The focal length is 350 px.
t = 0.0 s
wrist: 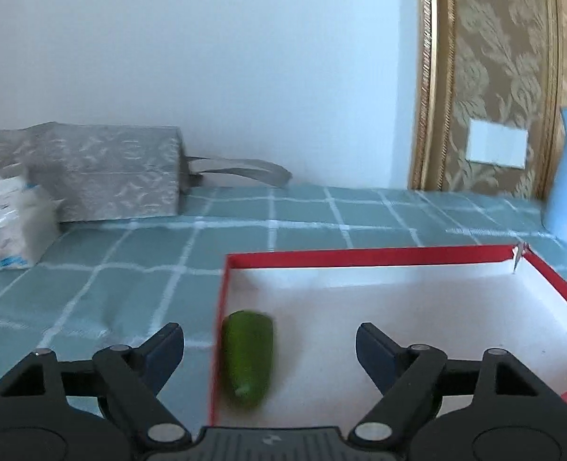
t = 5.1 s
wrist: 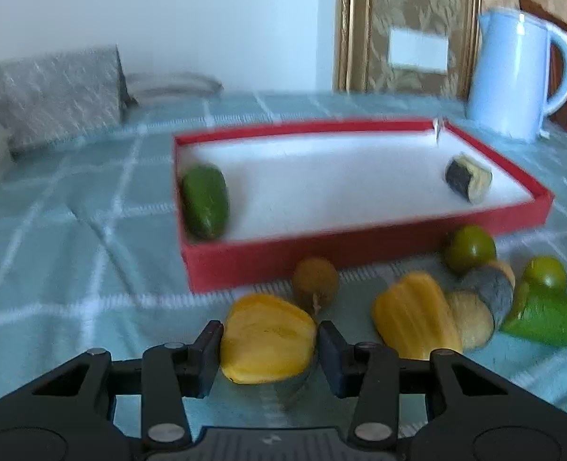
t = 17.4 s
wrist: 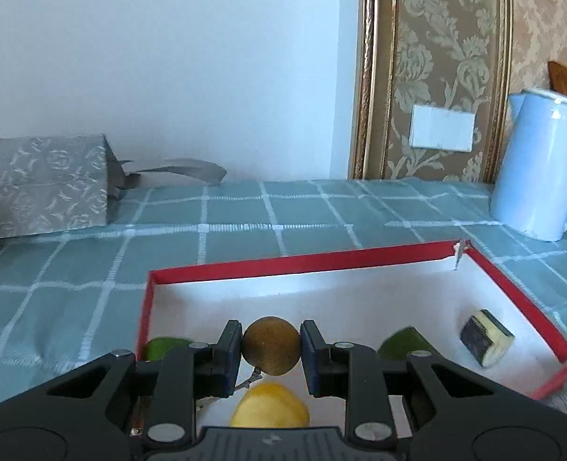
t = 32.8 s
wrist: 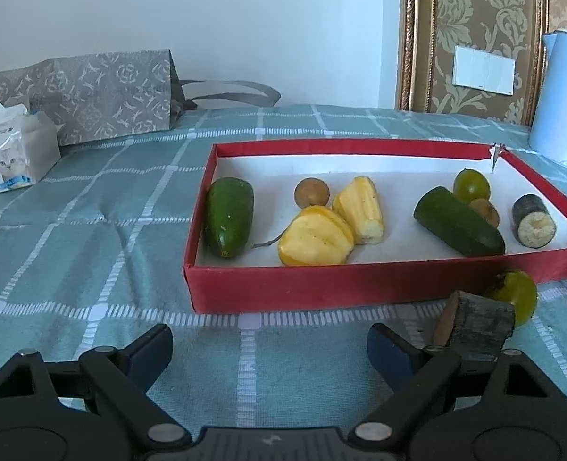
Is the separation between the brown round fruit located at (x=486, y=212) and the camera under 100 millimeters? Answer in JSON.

{"answer": false}

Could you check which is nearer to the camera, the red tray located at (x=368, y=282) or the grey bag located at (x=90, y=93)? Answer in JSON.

{"answer": "red tray"}

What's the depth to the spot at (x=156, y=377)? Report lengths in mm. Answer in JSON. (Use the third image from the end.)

{"answer_mm": 80}

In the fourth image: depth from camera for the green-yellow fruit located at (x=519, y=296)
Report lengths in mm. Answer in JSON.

{"answer_mm": 161}

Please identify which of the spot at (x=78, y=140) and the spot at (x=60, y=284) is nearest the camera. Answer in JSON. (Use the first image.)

{"answer": "spot at (x=60, y=284)"}

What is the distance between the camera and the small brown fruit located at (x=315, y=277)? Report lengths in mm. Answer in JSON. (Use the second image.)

{"answer_mm": 181}

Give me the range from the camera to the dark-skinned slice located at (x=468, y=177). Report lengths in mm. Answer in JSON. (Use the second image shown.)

{"answer_mm": 284}

